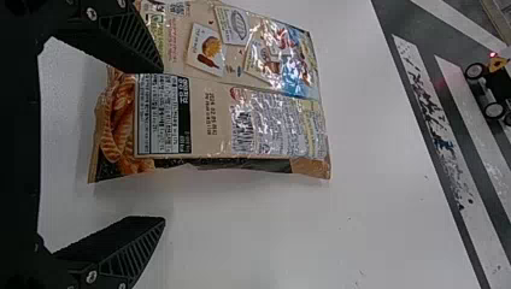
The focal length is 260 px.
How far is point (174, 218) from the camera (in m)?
0.193
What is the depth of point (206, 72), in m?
0.206
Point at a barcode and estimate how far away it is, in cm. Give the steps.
Pixel: (241, 117)
Opposite edges: (243, 112), (243, 153)
Span in pixels = 153 - 112 = 41 px
True span ≈ 3.4 cm
Distance from the camera = focal length * true span / span in pixels = 260 * 3.4 / 41 = 21.6 cm
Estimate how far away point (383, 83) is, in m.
0.435
